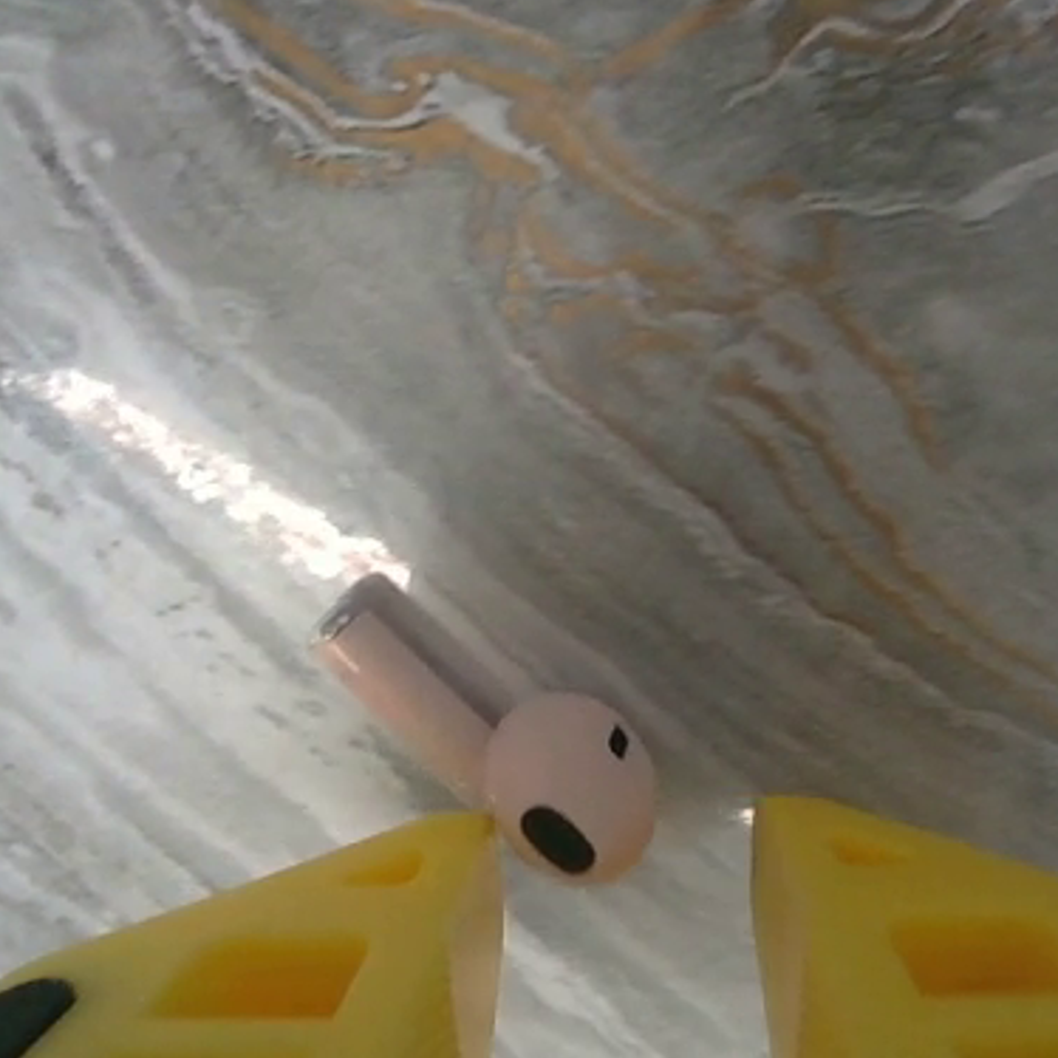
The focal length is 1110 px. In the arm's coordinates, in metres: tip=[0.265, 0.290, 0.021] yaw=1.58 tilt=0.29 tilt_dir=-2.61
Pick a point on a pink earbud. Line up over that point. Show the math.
Pink earbud: pixel (567, 782)
Going straight down, the gripper lands at: (625, 854)
Offset right in the picture: about -0.005 m
Offset up in the picture: about 0.008 m
Picture right, in the arm's axes = (cos(yaw), sin(yaw)) = (cos(1.58), sin(1.58)) = (-0.009, 1.000)
Picture up, in the arm's axes = (-sin(yaw), cos(yaw)) = (-1.000, -0.009)
Move = offset right * picture right + offset up * picture up = -0.005 * (-0.009, 1.000) + 0.008 * (-1.000, -0.009) = (-0.008, -0.005) m
Goal = tip + move = (0.265, 0.290) + (-0.008, -0.005) = (0.257, 0.285) m
Length of the move = sqrt((-0.008)^2 + (-0.005)^2) = 0.009 m
Already lined up (within 0.02 m)? 0.009 < 0.02, so yes
